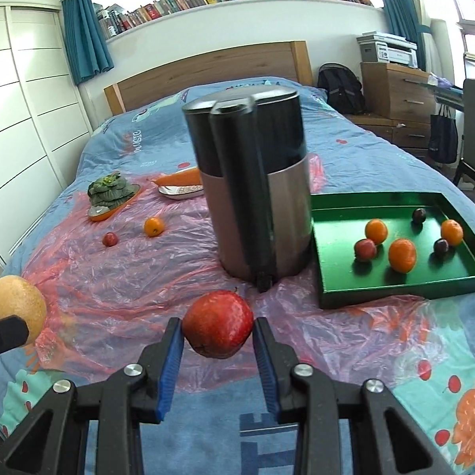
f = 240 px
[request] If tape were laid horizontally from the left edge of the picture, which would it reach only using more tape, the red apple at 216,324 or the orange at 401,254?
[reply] the orange
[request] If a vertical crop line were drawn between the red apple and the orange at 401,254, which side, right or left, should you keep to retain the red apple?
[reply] left
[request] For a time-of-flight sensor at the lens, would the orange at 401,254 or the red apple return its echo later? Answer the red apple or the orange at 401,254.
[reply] the orange
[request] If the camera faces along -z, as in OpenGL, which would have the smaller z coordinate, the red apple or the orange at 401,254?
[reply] the orange
